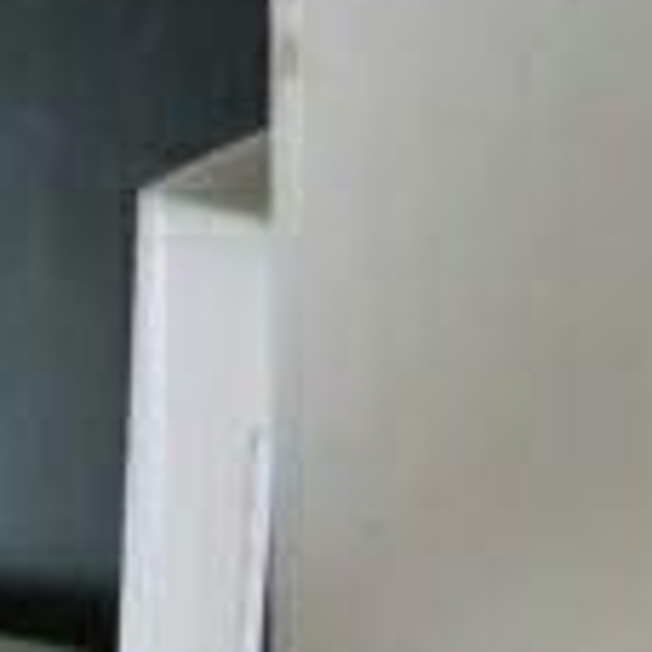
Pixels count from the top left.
(1) Pixel column 231, row 225 or pixel column 603, row 248: which one is nearer the camera?
[1] pixel column 603, row 248 [2] pixel column 231, row 225
Solution: 1
(2) closest to cam between pixel column 420, row 591 and pixel column 65, row 363?
[1] pixel column 420, row 591 [2] pixel column 65, row 363
Solution: 1
(3) How far is pixel column 529, row 260 from me, looking through this camera?
[1] 80 millimetres [2] 10 millimetres [3] 20 millimetres [4] 40 millimetres
Solution: 1
(4) How far does the camera sit from pixel column 311, row 323?
[1] 28 millimetres [2] 147 millimetres [3] 49 millimetres [4] 85 millimetres
Solution: 4
(5) Could you estimate how far pixel column 288, row 426 is from the camera?
[1] 162 millimetres [2] 86 millimetres [3] 45 millimetres
Solution: 2
